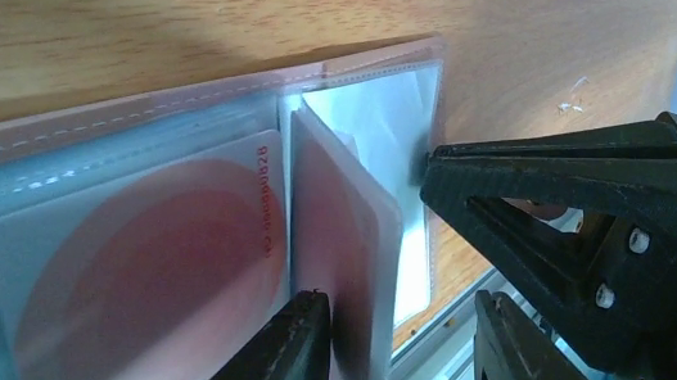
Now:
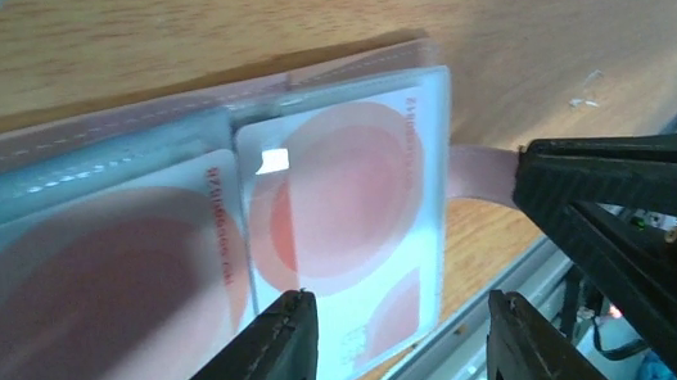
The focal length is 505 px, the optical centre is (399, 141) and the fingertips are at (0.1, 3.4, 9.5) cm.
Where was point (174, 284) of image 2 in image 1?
[225, 253]
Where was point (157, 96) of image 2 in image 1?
[214, 79]
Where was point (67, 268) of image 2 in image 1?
[140, 232]
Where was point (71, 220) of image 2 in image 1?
[143, 188]
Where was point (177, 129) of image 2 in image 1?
[233, 109]
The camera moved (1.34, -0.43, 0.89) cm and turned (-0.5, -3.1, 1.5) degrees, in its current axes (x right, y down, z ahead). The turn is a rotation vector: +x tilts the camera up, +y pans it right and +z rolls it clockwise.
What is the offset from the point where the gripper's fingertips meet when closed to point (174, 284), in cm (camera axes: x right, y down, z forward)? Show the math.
In image 1: (225, 253)
Lens distortion: small
Without the rotation = (225, 253) rotated by (0.5, 3.1, -1.5) degrees = (258, 251)
Shift in x = 258 − 174 = 84 px
Pixels from centre = 258 − 399 = -141 px
Depth = (focal length × move right − pixels from centre × move ahead) ÷ shift = (505 × 1.34 − (-141) × 0.89) ÷ 84 = (676.7 − (-125.49)) ÷ 84 = 802.19 ÷ 84 = 9.5 cm
Right of the camera = (x − centre x) × depth ÷ focal length = (174 − 399) × 9.5 ÷ 505 = -4.2 cm
Down from the camera = (y − centre y) × depth ÷ focal length = (284 − 141) × 9.5 ÷ 505 = 2.7 cm
From the fingertips = (right, down, depth) − fingertips = (-4.2, 2.7, 9.5) − (0.1, 3.4, 9.5) = (-4.3, -0.7, 0.0) cm
Would closing now pinch that exact spot? maybe
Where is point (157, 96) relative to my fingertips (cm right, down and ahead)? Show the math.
In image 1: (214, 79)
Lens distortion: small
Without the rotation = (214, 79) rotated by (0.5, 3.1, -1.5) degrees = (243, 80)
Shift in x = 243 − 157 = 86 px
Pixels from centre = 243 − 399 = -156 px
Depth = (focal length × move right − pixels from centre × move ahead) ÷ shift = (505 × 1.34 − (-156) × 0.89) ÷ 86 = (676.7 − (-138.84)) ÷ 86 = 815.54 ÷ 86 = 9.5 cm
Right of the camera = (x − centre x) × depth ÷ focal length = (157 − 399) × 9.5 ÷ 505 = -4.6 cm
Down from the camera = (y − centre y) × depth ÷ focal length = (96 − 141) × 9.5 ÷ 505 = -0.8 cm
From the fingertips = (right, down, depth) − fingertips = (-4.6, -0.8, 9.5) − (0.1, 3.4, 9.5) = (-4.7, -4.2, 0.0) cm
Would closing now pinch that exact spot? no
